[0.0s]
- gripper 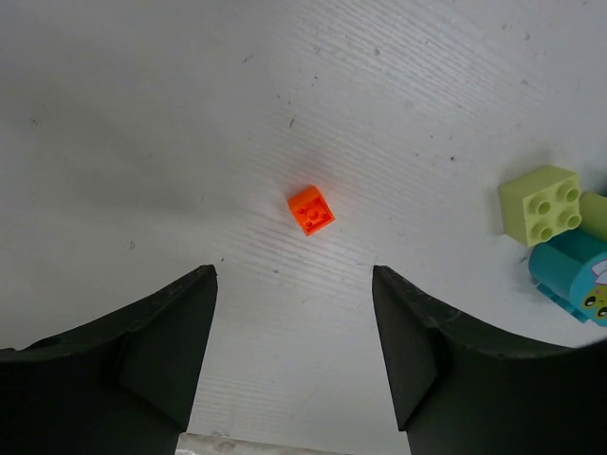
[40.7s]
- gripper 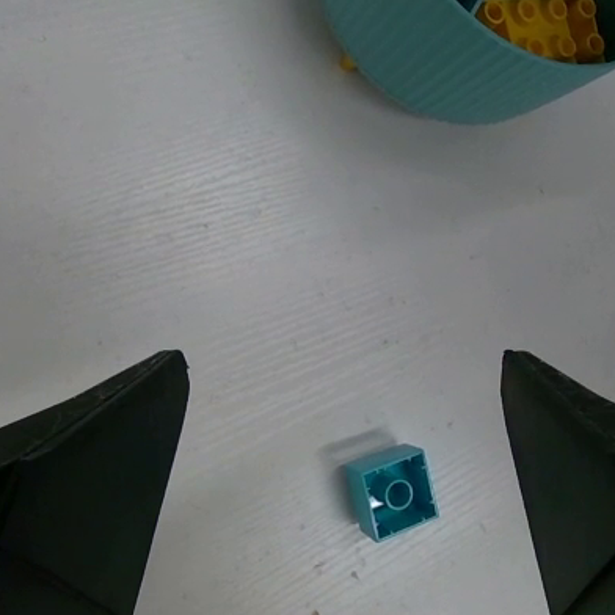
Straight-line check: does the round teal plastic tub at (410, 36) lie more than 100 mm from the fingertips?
Yes
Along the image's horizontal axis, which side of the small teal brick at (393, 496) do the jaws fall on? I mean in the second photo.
left
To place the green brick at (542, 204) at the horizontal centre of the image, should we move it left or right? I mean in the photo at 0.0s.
left
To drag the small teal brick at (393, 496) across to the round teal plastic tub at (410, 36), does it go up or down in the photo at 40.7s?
up
